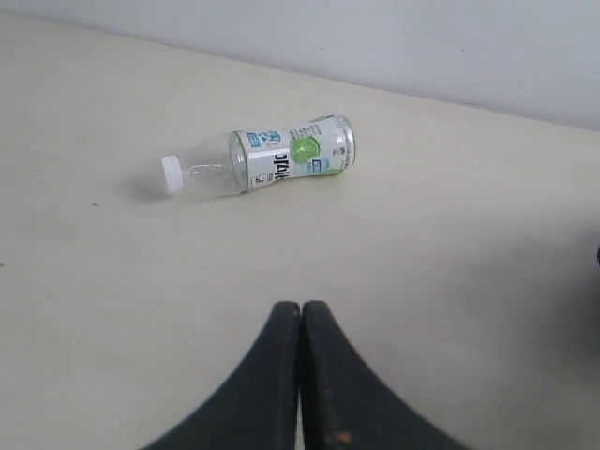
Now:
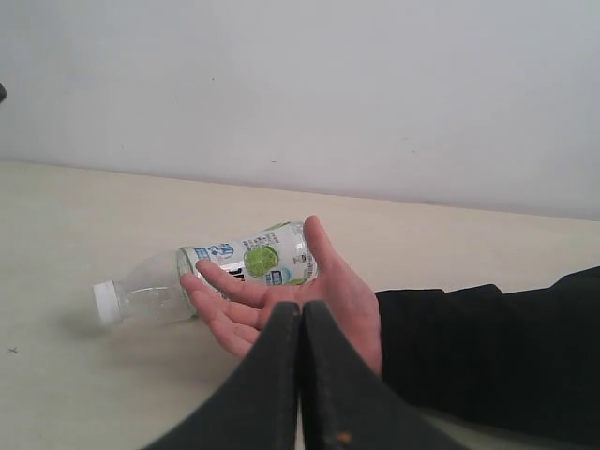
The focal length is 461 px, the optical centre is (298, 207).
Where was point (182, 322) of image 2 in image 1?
[233, 196]
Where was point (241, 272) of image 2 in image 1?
[286, 158]
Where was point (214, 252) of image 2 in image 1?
[263, 138]
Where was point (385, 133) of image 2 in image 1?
[438, 28]
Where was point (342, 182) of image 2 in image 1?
[387, 76]
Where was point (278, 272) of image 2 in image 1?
[319, 161]
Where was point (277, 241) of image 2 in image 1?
[319, 132]
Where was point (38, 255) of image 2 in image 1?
[106, 124]
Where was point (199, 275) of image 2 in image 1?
[249, 157]
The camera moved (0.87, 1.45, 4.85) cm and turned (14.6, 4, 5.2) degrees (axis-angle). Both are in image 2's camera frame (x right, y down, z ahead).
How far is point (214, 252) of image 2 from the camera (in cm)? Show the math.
Same point in image 1: (263, 138)
Lens distortion: small
Without the rotation = (263, 138) rotated by (-14.6, -4, -5.2) degrees = (230, 261)
Parallax in x = 230 - 214 = 16 px
Pixels from centre = 230 - 298 = -68 px
Depth = (focal length * move right - pixels from centre * move ahead) / parallax = (461 * 0.87 - (-68) * 4.85) / 16 = (401.07 - (-329.8)) / 16 = 730.87 / 16 = 45.7 cm
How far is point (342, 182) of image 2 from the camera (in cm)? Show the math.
Same point in image 1: (387, 76)
Lens distortion: small
Without the rotation = (387, 76) rotated by (-14.6, -4, -5.2) degrees = (345, 192)
Parallax in y = 192 - 182 = 10 px
Pixels from centre = 192 - 207 = -15 px
Depth = (focal length * move down - pixels from centre * move ahead) / parallax = (461 * 1.45 - (-15) * 4.85) / 10 = (668.45 - (-72.75)) / 10 = 741.2 / 10 = 74.1 cm
